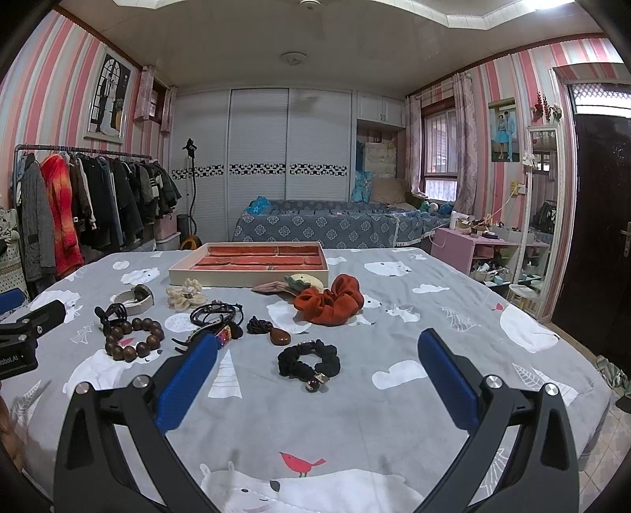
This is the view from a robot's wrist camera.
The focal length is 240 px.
Which would a vertical shutter slit moving right-to-left across the frame expose last, the rust scrunchie at x=329, y=302 or the cream flower scrunchie at x=183, y=296?
The cream flower scrunchie.
Which side of the rust scrunchie at x=329, y=302, left or right as the camera sees it, would you poke so that it slides closer to the watch?
Right.
Turning the camera which way, right or left, would fail to move the watch toward the centre of the frame?
Right.
